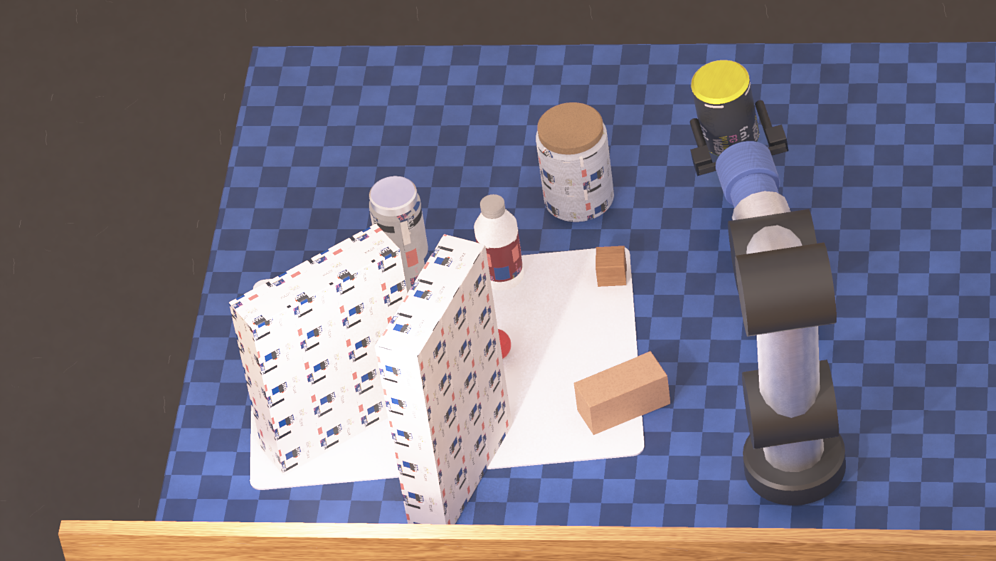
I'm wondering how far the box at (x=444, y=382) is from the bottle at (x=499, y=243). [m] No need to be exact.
0.4 metres.

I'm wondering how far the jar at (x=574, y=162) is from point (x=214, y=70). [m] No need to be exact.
1.8 metres.

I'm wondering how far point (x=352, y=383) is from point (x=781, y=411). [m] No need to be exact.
0.5 metres.

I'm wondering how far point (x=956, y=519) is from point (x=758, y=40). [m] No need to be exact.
2.0 metres.

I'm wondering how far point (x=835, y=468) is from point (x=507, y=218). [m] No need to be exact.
0.5 metres.

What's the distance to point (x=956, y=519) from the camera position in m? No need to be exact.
4.7 metres.

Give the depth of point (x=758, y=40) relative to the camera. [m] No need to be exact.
6.7 metres.

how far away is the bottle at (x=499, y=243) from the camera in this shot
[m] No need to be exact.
5.0 metres.

